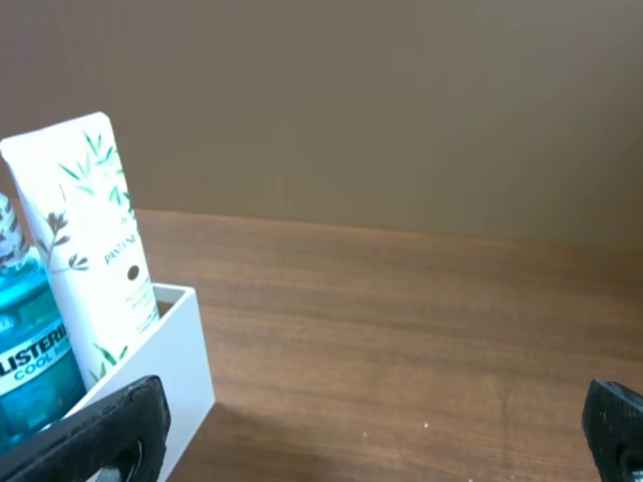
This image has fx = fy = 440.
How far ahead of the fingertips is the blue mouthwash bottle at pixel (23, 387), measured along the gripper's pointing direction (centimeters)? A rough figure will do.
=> 11 centimeters
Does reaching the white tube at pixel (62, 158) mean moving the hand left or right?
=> Left
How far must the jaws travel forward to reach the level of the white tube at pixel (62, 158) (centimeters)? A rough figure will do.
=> 13 centimeters
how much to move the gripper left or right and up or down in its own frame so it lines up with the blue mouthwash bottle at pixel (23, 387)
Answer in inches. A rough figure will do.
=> Left: 8 inches, then down: 4 inches
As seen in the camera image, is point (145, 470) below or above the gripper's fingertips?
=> Below
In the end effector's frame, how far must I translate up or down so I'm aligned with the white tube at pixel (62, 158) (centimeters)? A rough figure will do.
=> Up: 2 centimeters
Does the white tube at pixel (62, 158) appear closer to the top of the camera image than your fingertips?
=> Yes
